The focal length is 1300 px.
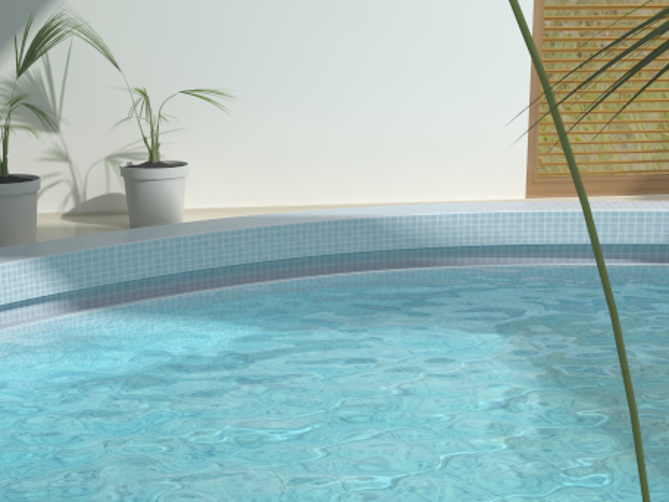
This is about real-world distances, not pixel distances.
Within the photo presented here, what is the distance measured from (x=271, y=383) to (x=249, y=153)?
3.04m

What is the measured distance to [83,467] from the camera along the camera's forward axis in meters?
4.55

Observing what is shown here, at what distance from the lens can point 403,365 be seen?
19.1ft

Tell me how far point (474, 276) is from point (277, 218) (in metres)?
1.20

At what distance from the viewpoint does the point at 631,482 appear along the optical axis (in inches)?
175

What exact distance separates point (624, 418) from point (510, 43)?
3.92 metres

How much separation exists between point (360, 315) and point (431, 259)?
1340 mm

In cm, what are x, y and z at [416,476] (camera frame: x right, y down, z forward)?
(29, 78, 449)

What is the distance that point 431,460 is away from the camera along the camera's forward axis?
4.65 m

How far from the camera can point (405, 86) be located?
8.44m

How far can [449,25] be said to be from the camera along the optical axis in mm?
8414

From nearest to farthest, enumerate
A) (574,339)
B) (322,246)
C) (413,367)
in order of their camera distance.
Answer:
(413,367) → (574,339) → (322,246)

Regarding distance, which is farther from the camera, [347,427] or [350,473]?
[347,427]

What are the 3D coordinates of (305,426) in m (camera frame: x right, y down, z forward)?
(-0.11, 0.68, 5.01)

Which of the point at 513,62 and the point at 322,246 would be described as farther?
the point at 513,62

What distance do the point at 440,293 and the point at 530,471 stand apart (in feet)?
9.07

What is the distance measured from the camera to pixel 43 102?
8.08 metres

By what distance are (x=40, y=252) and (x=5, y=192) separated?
583 mm

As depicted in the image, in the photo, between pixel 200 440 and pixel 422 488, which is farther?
pixel 200 440

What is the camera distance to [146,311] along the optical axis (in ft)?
22.4

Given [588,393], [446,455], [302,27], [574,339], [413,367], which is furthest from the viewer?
[302,27]

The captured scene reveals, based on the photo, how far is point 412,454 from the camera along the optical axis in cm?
470

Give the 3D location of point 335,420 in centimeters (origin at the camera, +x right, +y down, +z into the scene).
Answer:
(1, 66, 508)
